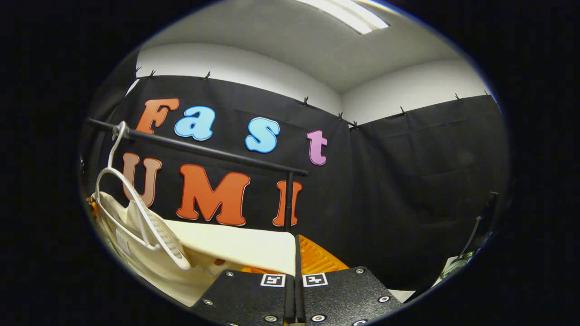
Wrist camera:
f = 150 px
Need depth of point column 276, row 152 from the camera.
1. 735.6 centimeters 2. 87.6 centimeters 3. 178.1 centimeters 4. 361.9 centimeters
2.
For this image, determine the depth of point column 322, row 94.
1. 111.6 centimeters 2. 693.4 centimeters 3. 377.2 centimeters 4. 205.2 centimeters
4.
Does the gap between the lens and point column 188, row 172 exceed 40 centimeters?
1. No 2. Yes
2.
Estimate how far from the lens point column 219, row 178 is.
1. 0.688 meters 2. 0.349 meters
1.
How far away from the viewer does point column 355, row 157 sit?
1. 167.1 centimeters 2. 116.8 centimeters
2.
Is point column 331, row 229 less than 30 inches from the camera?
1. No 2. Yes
1.
